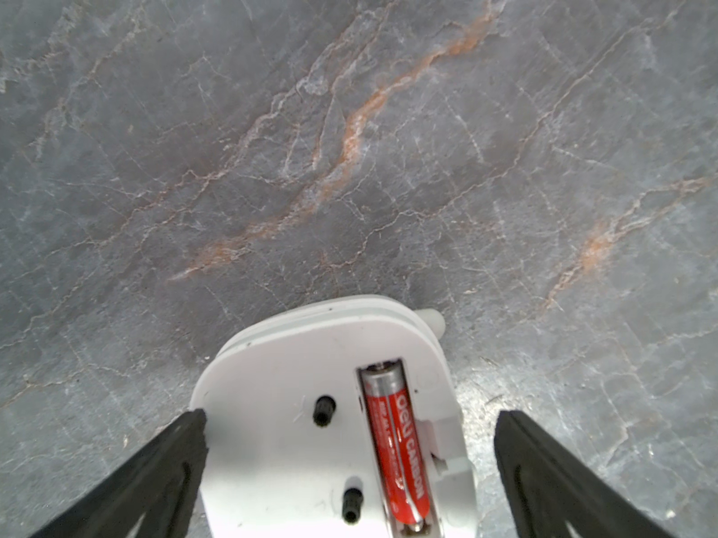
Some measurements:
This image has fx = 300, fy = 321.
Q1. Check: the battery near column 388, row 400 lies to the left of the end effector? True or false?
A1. False

